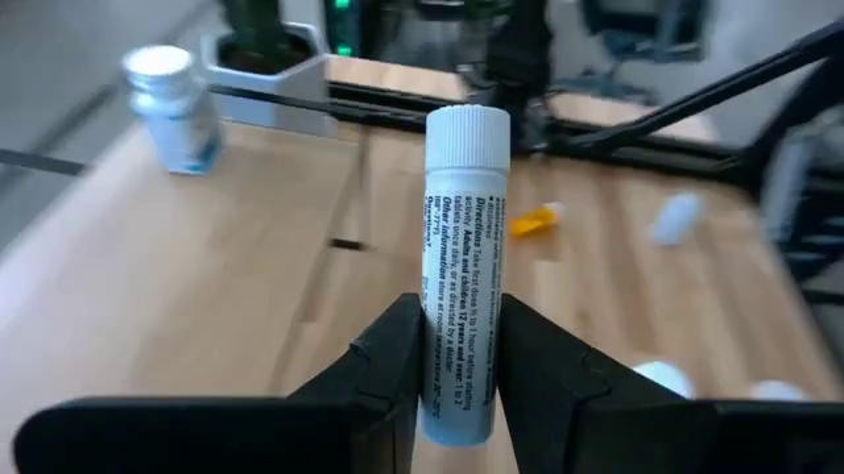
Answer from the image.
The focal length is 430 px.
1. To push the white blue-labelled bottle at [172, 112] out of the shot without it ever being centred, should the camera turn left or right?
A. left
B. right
B.
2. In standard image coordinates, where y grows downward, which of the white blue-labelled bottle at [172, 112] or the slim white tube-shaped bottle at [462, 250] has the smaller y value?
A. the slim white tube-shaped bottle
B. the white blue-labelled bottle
B.
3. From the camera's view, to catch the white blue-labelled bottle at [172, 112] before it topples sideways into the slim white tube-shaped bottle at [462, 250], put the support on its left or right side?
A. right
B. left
A.
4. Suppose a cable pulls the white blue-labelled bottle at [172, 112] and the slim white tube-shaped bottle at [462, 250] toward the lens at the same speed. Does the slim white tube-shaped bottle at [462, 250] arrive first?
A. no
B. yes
B.
